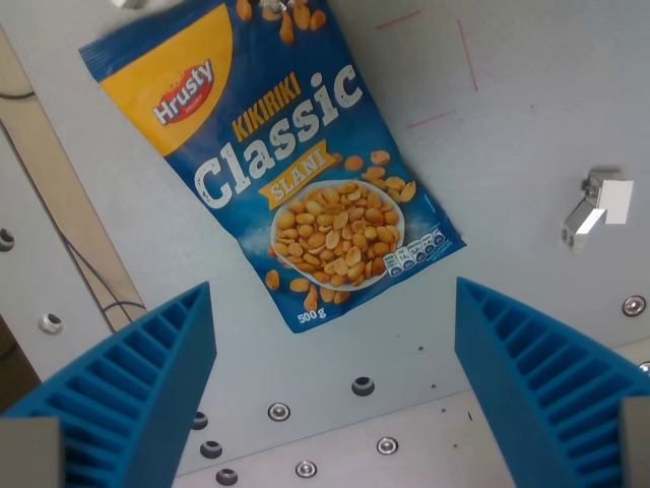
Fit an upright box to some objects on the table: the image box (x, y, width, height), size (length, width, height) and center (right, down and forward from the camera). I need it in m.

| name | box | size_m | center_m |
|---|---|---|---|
| small metal bracket | [561, 171, 73, 81] | [0.058, 0.029, 0.020] | [0.186, -0.022, 0.426] |

